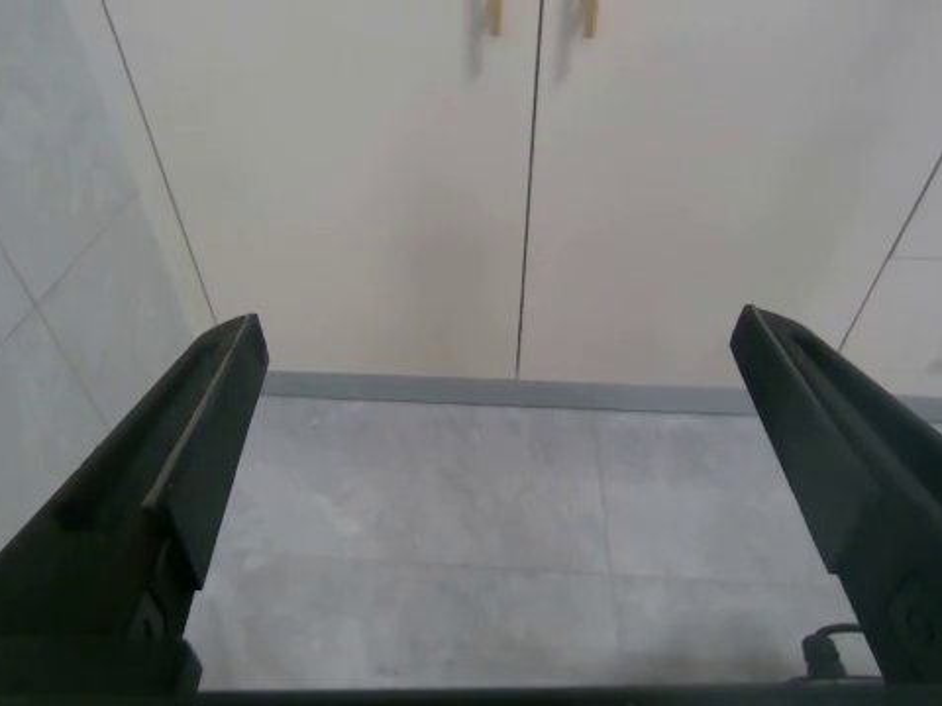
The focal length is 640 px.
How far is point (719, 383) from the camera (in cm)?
87.1
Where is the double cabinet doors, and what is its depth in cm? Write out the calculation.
Pixel: (515, 177)
Opposite edges: (175, 193), (917, 193)
Span in the image = 917 - 175 = 742 px
Real span ≈ 79.5 cm
Distance = focal length · real span / span in the image = 640 · 79.5 / 742 = 68.6 cm
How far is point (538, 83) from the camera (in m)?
0.600
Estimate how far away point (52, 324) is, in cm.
56.6
